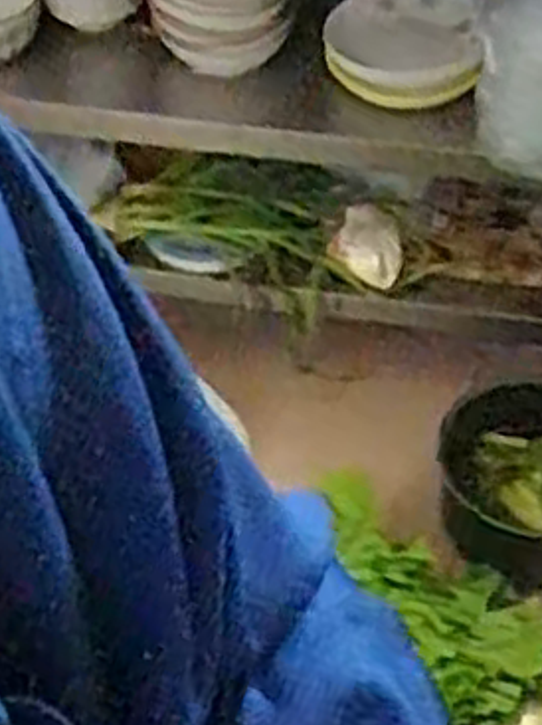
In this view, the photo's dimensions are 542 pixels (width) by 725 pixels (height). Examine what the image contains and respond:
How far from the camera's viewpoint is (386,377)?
175.7cm

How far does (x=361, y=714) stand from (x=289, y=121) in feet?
4.152

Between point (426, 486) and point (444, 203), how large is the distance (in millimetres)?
383

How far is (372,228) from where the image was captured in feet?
5.605

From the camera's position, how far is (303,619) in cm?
39.7

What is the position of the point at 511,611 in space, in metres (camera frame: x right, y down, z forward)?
(0.293, 0.301, 1.527)

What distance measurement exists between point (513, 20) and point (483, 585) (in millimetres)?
704

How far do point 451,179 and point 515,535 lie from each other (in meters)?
0.468

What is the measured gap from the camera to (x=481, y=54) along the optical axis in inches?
56.58

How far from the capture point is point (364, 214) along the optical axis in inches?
67.00

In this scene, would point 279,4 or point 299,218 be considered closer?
point 279,4

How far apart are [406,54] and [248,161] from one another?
0.262 metres

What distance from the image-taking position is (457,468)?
66.56 inches

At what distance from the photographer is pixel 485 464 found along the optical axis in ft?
5.543

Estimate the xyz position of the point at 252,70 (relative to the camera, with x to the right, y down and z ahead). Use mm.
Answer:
(-24, -365, 1561)

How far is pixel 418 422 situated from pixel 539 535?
232 mm

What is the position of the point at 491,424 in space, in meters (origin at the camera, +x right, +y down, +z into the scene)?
(0.301, 0.085, 1.702)

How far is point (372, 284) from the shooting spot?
174.3 cm

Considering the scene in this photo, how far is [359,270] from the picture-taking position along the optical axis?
1738mm
